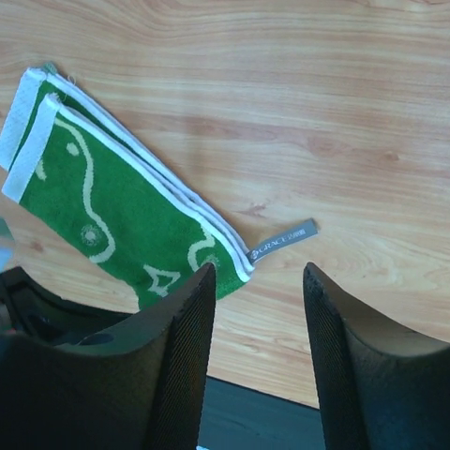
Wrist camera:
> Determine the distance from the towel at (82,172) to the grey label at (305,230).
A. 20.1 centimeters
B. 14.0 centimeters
A
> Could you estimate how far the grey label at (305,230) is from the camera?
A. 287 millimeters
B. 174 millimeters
A
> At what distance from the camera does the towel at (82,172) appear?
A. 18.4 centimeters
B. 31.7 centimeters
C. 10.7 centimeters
B
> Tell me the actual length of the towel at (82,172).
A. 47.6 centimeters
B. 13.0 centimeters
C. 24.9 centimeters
C
